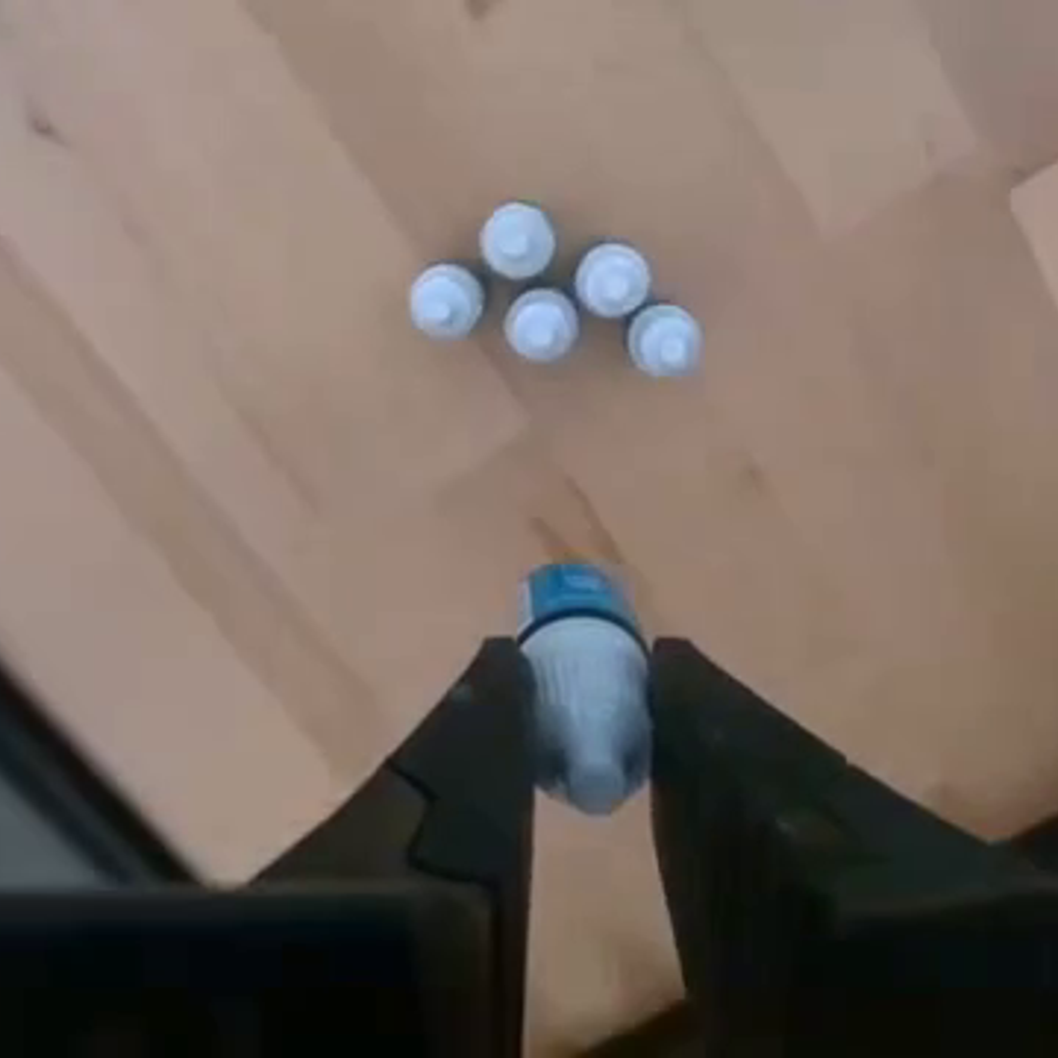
<question>I'd like to know the width of the tiny white-capped bottle seen at 612,268. [cm] A rough figure will do. Return JSON.</question>
<answer>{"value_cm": 2}</answer>
<question>Estimate the distance between the camera and the tiny white-capped bottle seen at 612,268. [cm] A rough figure will do. Return JSON.</question>
<answer>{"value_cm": 22}</answer>
